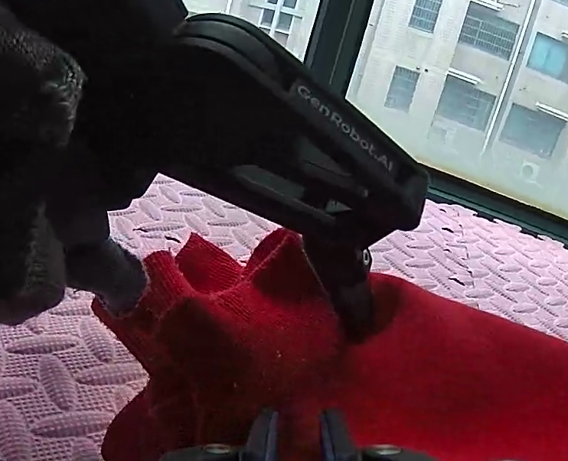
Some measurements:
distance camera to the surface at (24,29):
10.7 centimetres.
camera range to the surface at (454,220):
55.0 centimetres.
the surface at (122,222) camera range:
37.5 centimetres.
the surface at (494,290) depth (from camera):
42.2 centimetres.
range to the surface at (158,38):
13.4 centimetres.
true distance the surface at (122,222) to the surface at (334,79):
33.9 centimetres.
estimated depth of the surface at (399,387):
17.5 centimetres.
